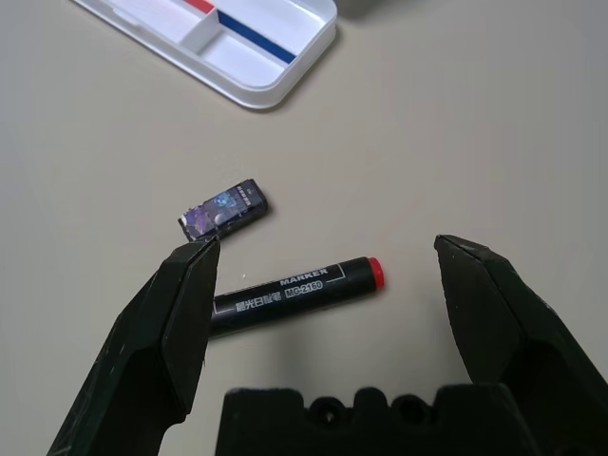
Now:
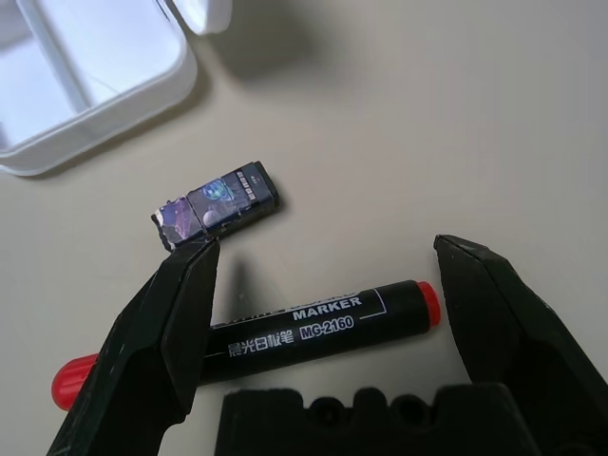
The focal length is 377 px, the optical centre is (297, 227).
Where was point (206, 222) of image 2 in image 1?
[217, 222]
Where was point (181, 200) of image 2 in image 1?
[199, 207]
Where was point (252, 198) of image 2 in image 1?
[248, 204]
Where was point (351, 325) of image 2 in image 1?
[320, 286]
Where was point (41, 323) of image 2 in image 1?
[102, 297]
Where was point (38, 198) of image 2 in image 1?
[95, 210]
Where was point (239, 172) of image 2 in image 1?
[239, 186]
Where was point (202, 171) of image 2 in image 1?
[212, 187]
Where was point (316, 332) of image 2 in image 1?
[296, 292]
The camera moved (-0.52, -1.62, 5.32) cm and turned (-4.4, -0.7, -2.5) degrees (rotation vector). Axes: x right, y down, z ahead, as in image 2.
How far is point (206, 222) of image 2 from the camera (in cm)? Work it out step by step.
In image 1: (217, 222)
Lens distortion: small
With the camera's turn undone = (217, 222) rotated by (4.4, 0.7, 2.5) degrees = (222, 190)
Parallax in y = 190 - 222 = -32 px
Pixels from centre = 190 - 227 = -37 px
Depth = (focal length * move down - pixels from centre * move ahead) / parallax = (377 * (-1.62) - (-37) * 5.32) / (-32) = (-610.74 - (-196.84)) / (-32) = -413.9 / (-32) = 12.9 cm
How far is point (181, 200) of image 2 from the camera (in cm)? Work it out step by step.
In image 1: (199, 207)
Lens distortion: small
With the camera's turn undone = (199, 207) rotated by (4.4, 0.7, 2.5) degrees = (205, 174)
Parallax in y = 174 - 200 = -26 px
Pixels from centre = 174 - 227 = -53 px
Depth = (focal length * move down - pixels from centre * move ahead) / parallax = (377 * (-1.62) - (-53) * 5.32) / (-26) = (-610.74 - (-281.96)) / (-26) = -328.78 / (-26) = 12.6 cm
